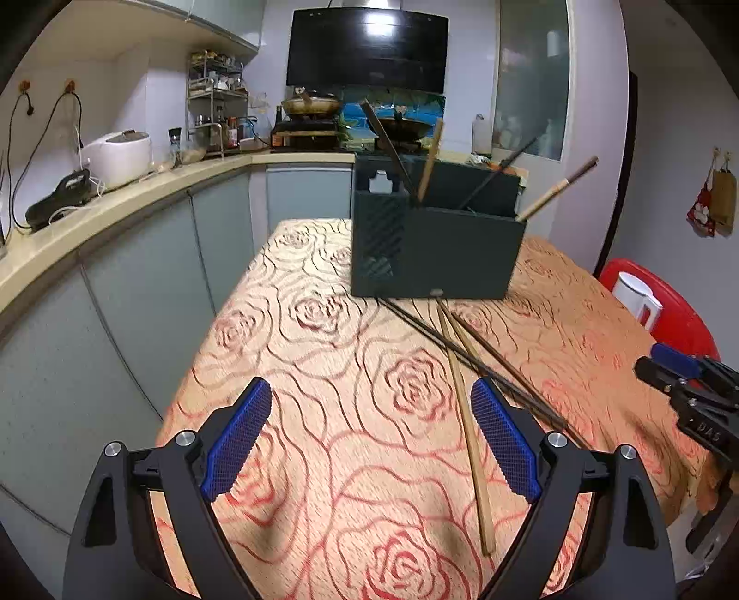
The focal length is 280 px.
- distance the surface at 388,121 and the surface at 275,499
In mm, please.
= 1312
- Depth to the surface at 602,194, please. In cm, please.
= 76.8
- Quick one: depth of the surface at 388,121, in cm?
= 105.7
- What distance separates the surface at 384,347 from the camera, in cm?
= 27.1
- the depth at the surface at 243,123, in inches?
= 48.6
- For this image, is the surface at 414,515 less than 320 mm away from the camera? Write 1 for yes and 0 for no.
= 1
